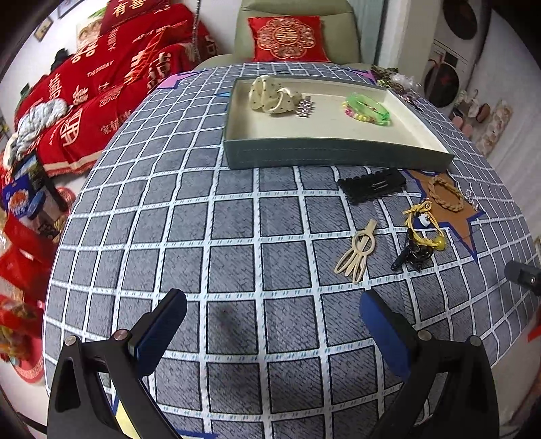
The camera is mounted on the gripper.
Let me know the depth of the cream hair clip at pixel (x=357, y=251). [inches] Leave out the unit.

6.0

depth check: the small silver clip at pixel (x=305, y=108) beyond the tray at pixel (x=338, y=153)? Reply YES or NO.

YES

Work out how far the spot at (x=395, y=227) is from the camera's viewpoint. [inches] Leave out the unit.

6.5

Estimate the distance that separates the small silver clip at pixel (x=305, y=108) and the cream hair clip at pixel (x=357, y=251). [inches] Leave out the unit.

8.6

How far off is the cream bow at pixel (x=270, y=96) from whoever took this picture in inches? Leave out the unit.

9.0

